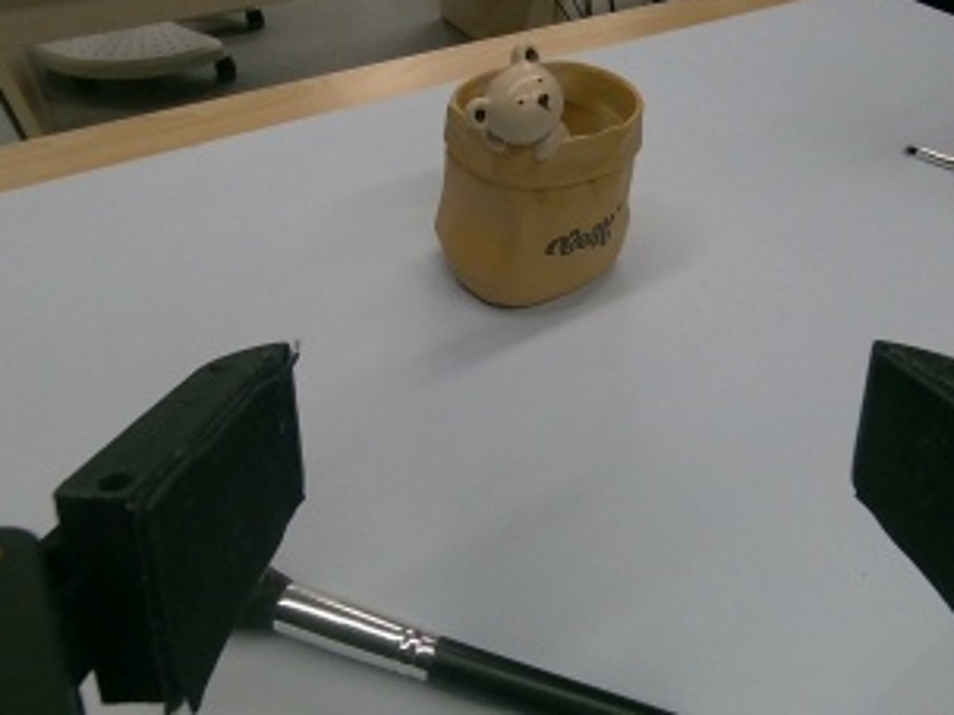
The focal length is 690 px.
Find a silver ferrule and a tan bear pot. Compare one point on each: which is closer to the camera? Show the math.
Silver ferrule: at (319, 618), depth ≈ 19.3 cm
Tan bear pot: at (533, 215), depth ≈ 26.2 cm
Depths: 19.3 < 26.2
Closer: silver ferrule
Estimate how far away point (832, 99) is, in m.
0.45
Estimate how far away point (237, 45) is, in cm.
192.4
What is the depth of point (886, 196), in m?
0.37
